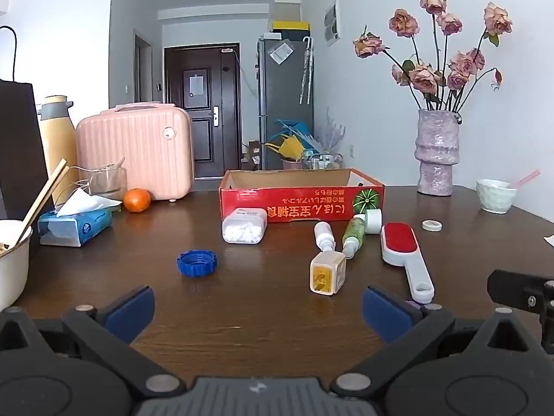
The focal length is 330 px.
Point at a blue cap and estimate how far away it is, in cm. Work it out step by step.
Position in the image: (197, 262)
Edges: (176, 263), (217, 263)
Span in pixels = 217 - 176 = 41 px
True span ≈ 5.4 cm
Depth = focal length * true span / span in pixels = 330 * 5.4 / 41 = 43.5 cm
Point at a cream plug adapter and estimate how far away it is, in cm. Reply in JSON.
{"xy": [327, 272], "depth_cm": 36.3}
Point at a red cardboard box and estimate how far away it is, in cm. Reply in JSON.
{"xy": [300, 201], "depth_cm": 61.8}
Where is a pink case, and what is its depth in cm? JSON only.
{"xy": [136, 150], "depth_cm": 74.9}
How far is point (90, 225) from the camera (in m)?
0.540
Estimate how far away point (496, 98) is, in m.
0.752
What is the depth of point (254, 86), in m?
4.746
